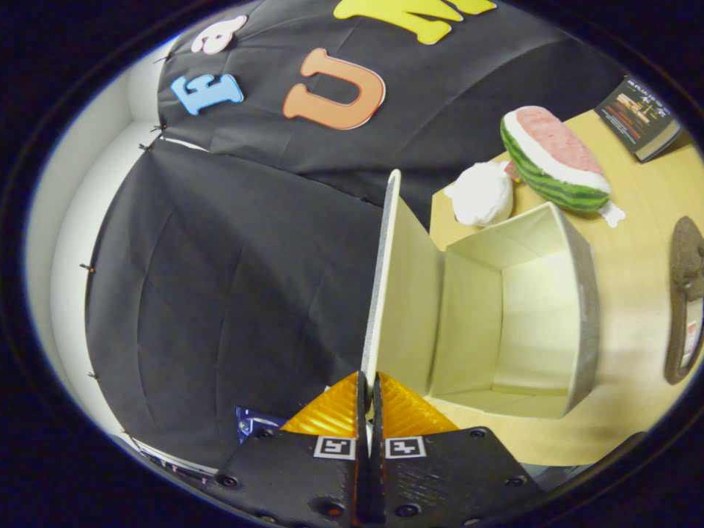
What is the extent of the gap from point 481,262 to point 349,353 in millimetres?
802

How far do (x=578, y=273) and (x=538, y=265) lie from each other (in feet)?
0.61

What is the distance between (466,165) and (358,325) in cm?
85.9

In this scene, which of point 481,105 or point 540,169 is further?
point 481,105

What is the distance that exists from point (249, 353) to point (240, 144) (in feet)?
3.30

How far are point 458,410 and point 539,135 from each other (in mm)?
643

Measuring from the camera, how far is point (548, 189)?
0.26 m

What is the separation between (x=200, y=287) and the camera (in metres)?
0.79

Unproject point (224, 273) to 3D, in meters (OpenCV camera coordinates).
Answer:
(-0.504, 0.038, 0.835)

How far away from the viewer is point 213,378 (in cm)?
74.1

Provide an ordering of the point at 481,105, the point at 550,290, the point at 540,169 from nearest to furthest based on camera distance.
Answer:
the point at 540,169 → the point at 550,290 → the point at 481,105

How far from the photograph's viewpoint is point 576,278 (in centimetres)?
15.8

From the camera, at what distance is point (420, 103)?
1.674ft

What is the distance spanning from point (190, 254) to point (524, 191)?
1110 mm

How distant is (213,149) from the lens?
84.9 centimetres

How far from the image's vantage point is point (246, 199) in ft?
2.87

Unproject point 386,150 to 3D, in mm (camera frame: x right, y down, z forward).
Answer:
(109, -461, 741)

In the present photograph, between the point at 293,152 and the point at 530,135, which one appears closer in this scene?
the point at 530,135

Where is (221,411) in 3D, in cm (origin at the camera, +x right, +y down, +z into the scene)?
(-61.6, 74.2, 72.1)

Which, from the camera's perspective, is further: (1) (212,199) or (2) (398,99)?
(1) (212,199)

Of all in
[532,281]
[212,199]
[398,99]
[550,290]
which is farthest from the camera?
[212,199]

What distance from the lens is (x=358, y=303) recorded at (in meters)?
1.02

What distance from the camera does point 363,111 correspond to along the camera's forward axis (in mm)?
593
